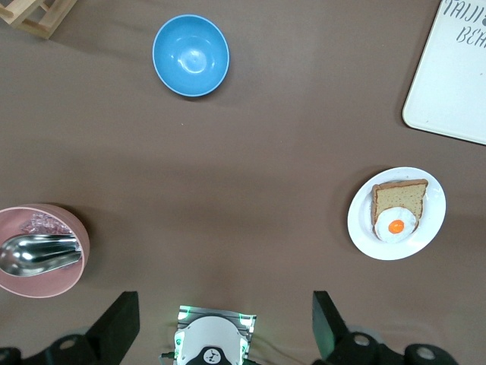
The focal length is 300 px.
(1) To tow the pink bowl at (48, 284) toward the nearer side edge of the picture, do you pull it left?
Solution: yes
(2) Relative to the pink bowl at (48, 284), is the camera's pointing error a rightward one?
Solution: yes
